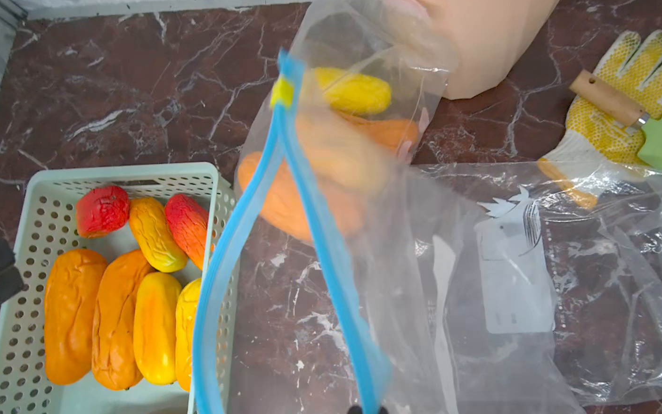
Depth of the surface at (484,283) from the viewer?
13.5in from the camera.

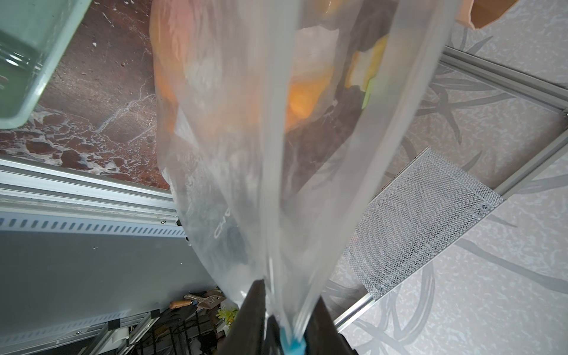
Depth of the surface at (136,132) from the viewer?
12.5in from the camera.

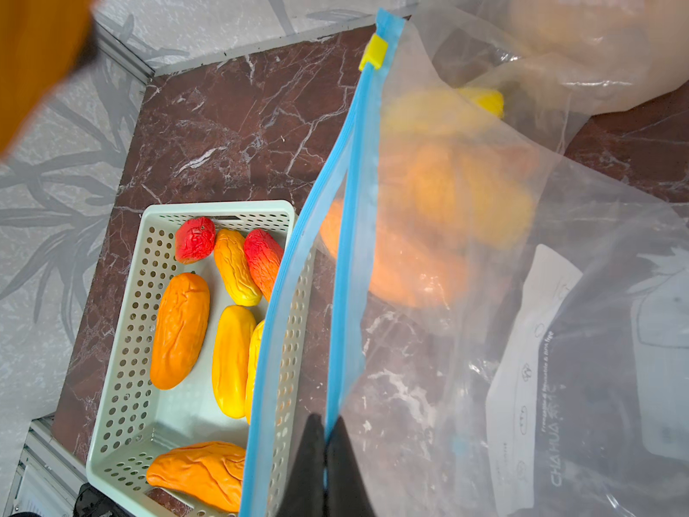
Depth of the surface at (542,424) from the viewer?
10.4in from the camera.

